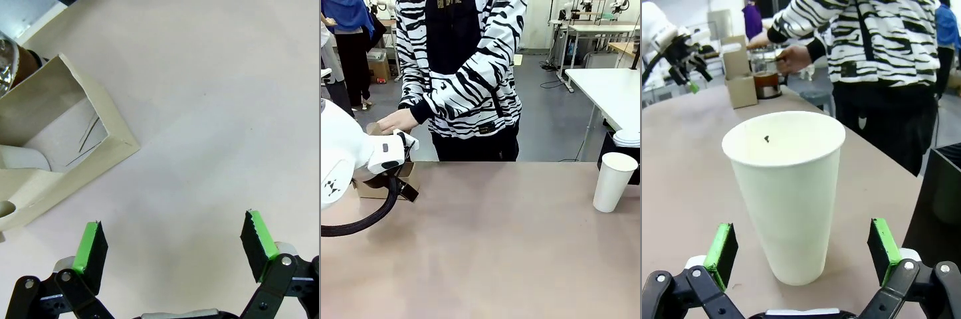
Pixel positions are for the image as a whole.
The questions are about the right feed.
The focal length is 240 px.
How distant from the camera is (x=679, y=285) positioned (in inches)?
3.27

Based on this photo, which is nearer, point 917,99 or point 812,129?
point 812,129

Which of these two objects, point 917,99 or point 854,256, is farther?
point 917,99

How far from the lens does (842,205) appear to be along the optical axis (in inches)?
13.21

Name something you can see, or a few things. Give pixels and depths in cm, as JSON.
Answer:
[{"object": "cup", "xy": [789, 192], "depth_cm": 15.1}]

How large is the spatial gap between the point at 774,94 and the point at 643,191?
0.54 metres

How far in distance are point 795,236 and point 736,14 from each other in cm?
626.6

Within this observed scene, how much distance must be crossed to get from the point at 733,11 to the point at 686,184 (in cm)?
605.3

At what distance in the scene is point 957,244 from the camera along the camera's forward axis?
0.16m

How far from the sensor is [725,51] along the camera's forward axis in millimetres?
716

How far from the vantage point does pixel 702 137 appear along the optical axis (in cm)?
57.3

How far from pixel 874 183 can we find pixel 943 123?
282.1 centimetres

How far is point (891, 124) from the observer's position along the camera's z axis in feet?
1.87

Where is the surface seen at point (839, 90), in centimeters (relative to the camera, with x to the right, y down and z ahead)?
(10.3, -18.5, 62.2)

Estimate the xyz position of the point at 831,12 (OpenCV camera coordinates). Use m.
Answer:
(0.075, -0.346, 0.496)

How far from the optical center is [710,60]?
2031 mm

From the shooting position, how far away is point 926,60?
478 millimetres

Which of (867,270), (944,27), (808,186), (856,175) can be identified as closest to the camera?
(808,186)
